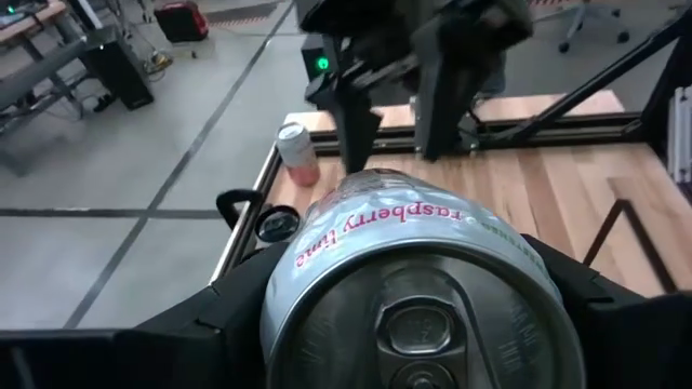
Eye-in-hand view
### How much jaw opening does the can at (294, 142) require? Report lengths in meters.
I'd estimate 0.06 meters.

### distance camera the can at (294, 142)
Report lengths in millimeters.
Depth: 659 millimeters.

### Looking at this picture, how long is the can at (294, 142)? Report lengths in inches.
Best guess, 5 inches.

